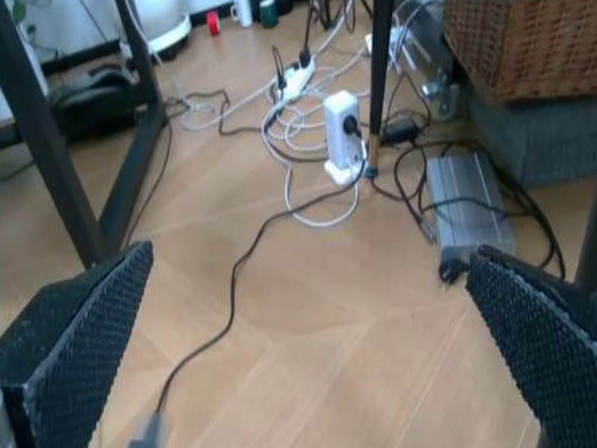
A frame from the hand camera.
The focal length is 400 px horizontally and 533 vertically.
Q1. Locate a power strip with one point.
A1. x=342, y=133

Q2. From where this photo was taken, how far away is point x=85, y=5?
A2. 2277 mm

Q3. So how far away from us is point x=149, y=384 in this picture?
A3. 775 mm

